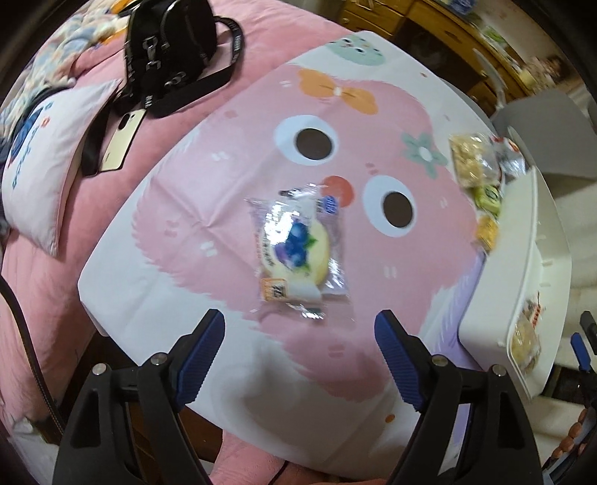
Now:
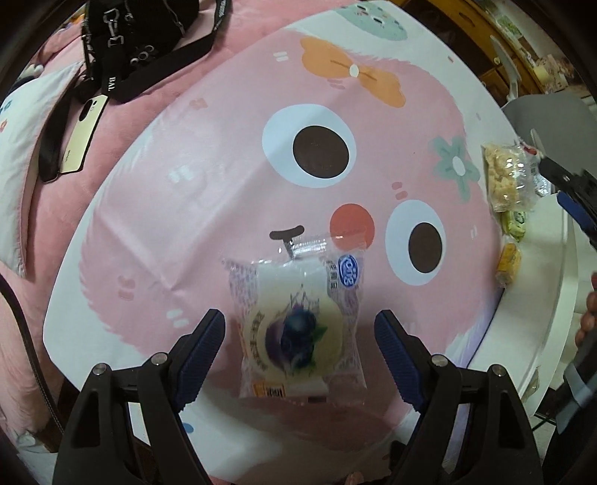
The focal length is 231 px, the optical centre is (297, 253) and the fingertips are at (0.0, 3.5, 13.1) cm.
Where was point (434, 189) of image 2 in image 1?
[402, 169]
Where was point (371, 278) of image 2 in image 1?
[353, 228]
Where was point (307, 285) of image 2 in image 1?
[302, 209]
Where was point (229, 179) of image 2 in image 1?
[252, 159]
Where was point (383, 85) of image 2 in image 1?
[360, 100]
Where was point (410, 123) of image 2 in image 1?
[381, 125]
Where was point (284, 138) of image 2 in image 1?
[288, 135]
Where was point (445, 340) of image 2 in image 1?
[429, 288]
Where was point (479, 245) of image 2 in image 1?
[451, 213]
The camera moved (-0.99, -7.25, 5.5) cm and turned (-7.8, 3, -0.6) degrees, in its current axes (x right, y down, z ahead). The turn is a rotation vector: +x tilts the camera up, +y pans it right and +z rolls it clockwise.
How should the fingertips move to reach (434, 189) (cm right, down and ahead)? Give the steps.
In image 1: (402, 169)
Lens distortion: too large to triangulate
Estimated depth ≈ 17.3 cm
Right of the camera ≈ 12.1 cm
Down from the camera ≈ -5.7 cm
From the fingertips = (right, down, depth) - fingertips = (12.1, -5.7, 17.3) - (0.0, 3.5, 13.1) = (12.1, -9.2, 4.2) cm
Between the fingers? no
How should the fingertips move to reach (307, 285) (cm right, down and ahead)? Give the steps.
In image 1: (302, 209)
Lens distortion: small
Corrected for the turn = (302, 209) rotated by (7.8, -3, 0.6) degrees = (290, 175)
Disparity in y = 175 - 285 = -110 px
Pixels from centre = 175 - 253 = -78 px
Depth = (focal length × move down - pixels from centre × move ahead) / disparity = (231 × (-7.25) - (-78) × 5.5) / (-110) = (-1674.75 - (-429)) / (-110) = -1245.75 / (-110) = 11.3 cm
Right of the camera = (x - centre x) × depth / focal length = (307 - 297) × 11.3 / 231 = 0.5 cm
Down from the camera = (y - centre y) × depth / focal length = (285 - 253) × 11.3 / 231 = 1.6 cm
From the fingertips = (right, down, depth) - fingertips = (0.5, 1.6, 11.3) - (0.0, 3.5, 13.1) = (0.5, -1.9, -1.8) cm
Between the fingers? no
